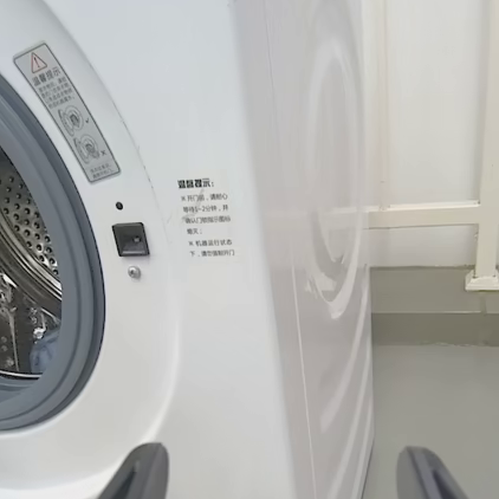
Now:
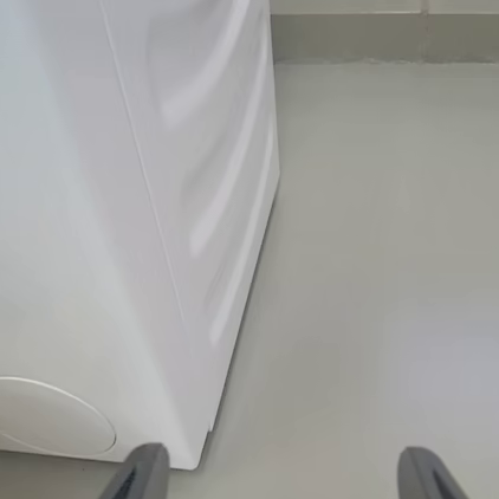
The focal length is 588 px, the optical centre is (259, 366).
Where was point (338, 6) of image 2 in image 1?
[415, 304]
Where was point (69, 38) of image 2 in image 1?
[289, 399]
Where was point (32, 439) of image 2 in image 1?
out of view
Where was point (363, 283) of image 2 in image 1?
out of view
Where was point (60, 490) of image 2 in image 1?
out of view
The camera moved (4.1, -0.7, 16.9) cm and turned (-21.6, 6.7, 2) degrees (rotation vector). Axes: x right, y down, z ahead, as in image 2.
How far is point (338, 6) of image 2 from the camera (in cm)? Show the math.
Match in image 1: (415, 304)
Lens distortion: too large to triangulate
Estimated depth ≈ 84.3 cm
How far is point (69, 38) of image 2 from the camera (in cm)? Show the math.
Match in image 1: (289, 399)
Lens distortion: small
Without the rotation = (289, 399) rotated by (21.6, -6.7, -2) degrees = (216, 170)
Parallax in x = 216 - 69 = 147 px
Pixels from centre = 216 - 259 = -43 px
Depth = (focal length · move right - pixels from centre · move ahead) / parallax = (588 · 4.1 - (-43) · 16.9) / 147 = (2410.8 - (-726.7)) / 147 = 3137.5 / 147 = 21.3 cm
